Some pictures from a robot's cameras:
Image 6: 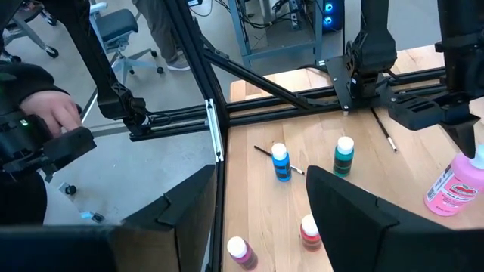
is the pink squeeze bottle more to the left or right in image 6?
right
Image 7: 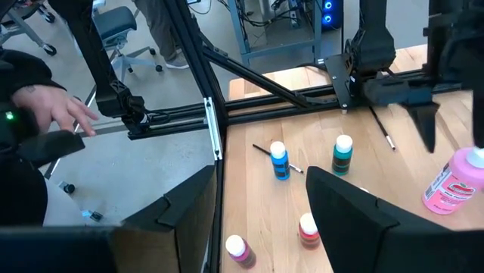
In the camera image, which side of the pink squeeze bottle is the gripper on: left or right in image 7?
left
